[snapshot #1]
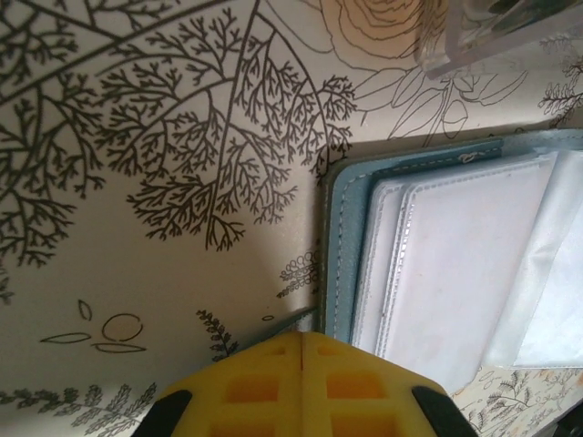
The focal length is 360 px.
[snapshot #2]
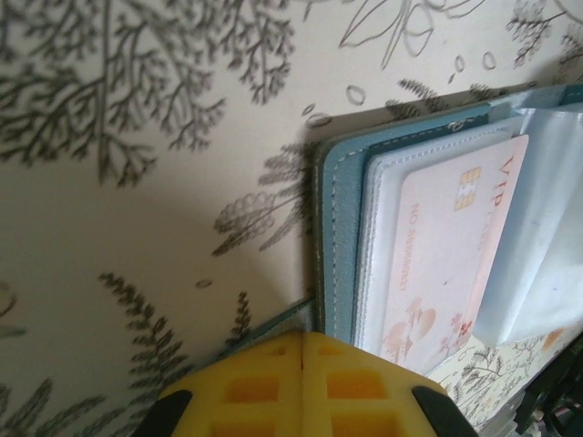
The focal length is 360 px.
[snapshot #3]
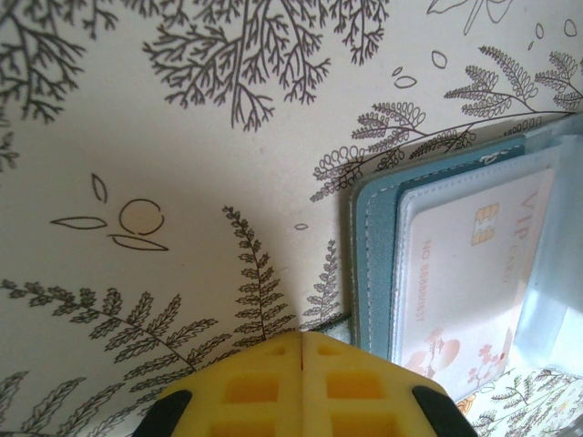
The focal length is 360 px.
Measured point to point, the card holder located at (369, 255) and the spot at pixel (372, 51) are 4.5 cm apart.
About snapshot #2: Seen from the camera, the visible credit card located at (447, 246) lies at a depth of 10.1 cm.
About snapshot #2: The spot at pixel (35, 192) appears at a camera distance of 4.8 cm.
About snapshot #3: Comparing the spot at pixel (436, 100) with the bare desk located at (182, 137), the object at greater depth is the spot at pixel (436, 100).
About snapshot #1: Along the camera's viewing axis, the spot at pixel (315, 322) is 9.7 cm out.
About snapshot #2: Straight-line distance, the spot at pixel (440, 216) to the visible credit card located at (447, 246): 1.3 cm.
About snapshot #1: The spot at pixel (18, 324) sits 6.2 cm from the camera.
